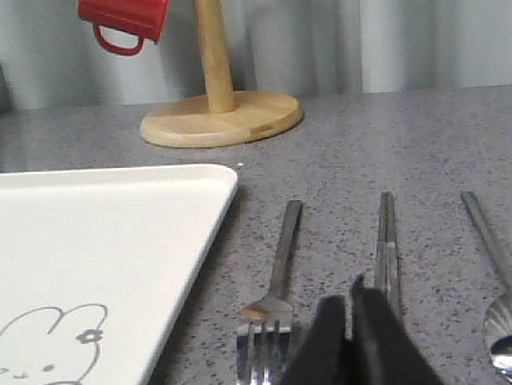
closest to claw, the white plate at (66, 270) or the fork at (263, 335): fork
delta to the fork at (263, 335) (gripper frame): 1.4 inches to the left, 3.5 inches down, 4.9 inches forward
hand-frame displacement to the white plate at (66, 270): 6.2 inches to the left, 4.2 inches down, 8.4 inches forward
